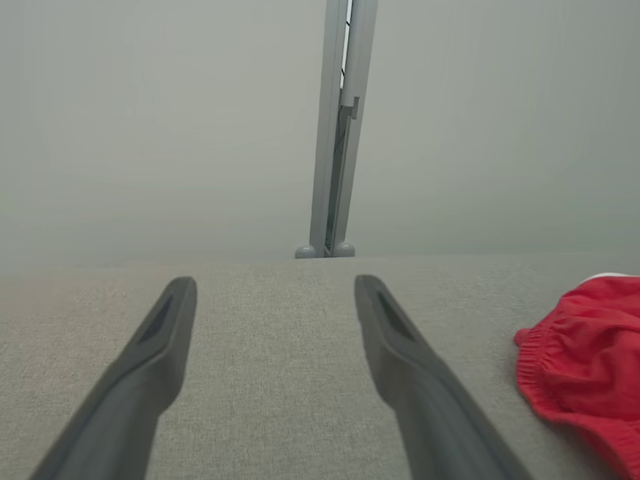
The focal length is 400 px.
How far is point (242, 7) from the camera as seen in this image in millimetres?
551

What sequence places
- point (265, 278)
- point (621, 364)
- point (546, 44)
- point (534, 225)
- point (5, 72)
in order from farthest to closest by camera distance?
point (534, 225) → point (546, 44) → point (5, 72) → point (265, 278) → point (621, 364)

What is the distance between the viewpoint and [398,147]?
2.268 feet

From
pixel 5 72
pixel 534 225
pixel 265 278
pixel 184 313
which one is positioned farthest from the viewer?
pixel 534 225

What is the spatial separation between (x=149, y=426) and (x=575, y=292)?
312mm

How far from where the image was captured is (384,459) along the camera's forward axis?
0.715 ft

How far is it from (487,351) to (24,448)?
31.2cm

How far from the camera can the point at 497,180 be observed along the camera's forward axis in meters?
0.75

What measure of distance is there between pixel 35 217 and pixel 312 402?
0.61m

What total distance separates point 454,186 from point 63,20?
65.8 cm

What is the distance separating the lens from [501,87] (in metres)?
0.67

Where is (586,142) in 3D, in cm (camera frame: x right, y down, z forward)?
(46.5, -17.0, 74.1)

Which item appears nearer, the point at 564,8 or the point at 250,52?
the point at 250,52

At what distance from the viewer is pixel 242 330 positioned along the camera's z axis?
30.8cm

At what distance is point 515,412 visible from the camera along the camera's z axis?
256mm

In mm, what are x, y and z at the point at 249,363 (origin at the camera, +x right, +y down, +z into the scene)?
(-50, 88, 275)

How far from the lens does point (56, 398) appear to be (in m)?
0.23

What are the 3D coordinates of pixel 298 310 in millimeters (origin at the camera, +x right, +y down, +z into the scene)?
(-18, 61, 340)

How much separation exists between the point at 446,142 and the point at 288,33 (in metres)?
0.31

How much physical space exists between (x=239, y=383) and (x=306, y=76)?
48.8cm

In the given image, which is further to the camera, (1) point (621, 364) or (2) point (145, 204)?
(2) point (145, 204)

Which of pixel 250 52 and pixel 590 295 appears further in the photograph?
pixel 250 52

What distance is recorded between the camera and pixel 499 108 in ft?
2.26
